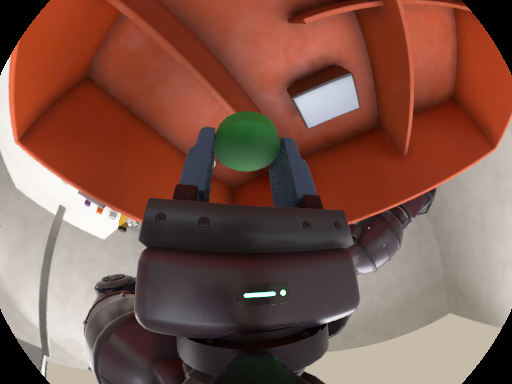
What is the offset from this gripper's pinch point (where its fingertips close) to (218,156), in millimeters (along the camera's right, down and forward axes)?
(-20, 5, -5)

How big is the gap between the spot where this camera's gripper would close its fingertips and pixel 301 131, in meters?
0.279

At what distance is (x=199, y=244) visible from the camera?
0.186 feet

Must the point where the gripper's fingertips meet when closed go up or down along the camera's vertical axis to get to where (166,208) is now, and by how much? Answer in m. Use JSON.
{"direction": "down", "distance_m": 0.038}

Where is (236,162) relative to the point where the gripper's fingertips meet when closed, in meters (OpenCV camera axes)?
(-0.007, 0.009, 0.002)

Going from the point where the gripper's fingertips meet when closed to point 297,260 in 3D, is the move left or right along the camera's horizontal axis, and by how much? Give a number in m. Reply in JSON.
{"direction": "right", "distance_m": 0.024}

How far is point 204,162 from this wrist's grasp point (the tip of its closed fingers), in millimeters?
47

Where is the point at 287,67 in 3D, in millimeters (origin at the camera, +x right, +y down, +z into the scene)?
(55, -217, 237)

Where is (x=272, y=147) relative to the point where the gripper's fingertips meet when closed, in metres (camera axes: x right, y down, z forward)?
(0.020, 0.000, -0.009)

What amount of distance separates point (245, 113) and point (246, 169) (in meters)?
0.047

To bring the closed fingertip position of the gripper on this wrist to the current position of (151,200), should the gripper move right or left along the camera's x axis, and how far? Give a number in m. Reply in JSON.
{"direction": "left", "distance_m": 0.035}

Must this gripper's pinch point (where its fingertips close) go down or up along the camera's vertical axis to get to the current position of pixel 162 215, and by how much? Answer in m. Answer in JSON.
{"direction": "down", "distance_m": 0.041}

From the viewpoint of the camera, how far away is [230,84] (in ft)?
0.704

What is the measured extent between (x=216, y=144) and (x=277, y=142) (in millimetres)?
43

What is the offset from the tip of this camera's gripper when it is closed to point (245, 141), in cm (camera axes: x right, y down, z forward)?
(0.1, -0.3, -1.4)

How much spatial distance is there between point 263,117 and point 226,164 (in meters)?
0.046

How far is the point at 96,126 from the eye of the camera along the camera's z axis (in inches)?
7.44

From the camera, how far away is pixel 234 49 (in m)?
0.206

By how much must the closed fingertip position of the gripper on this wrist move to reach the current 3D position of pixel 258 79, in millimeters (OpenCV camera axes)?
(13, -169, 129)

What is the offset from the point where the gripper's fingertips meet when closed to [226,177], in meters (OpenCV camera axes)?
(-0.077, -0.010, 0.356)
